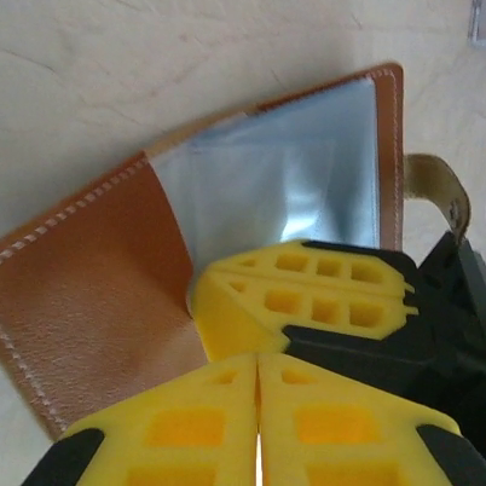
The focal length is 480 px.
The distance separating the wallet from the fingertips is 6 cm.
